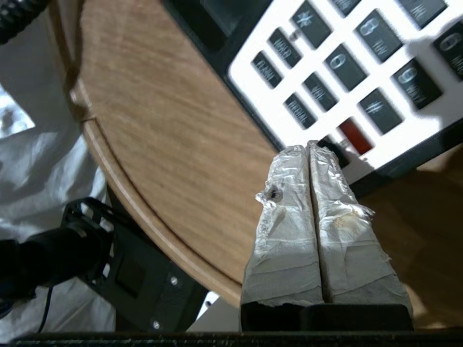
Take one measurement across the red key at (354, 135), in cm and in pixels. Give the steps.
Actual size: about 1.3 cm
Endpoints: (344, 122), (366, 151)
Apparent size = sqrt((366 - 344)^2 + (151 - 122)^2) = 36 px
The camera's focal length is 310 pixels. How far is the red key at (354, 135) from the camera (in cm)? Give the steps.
Distance = focal length * actual size / apparent size = 310 * 1.3 / 36 = 11.2 cm
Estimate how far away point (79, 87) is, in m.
0.236
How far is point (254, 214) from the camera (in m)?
0.195
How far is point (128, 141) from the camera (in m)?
0.231
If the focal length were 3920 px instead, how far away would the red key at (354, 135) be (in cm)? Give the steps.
Distance = focal length * actual size / apparent size = 3920 * 1.3 / 36 = 141.6 cm
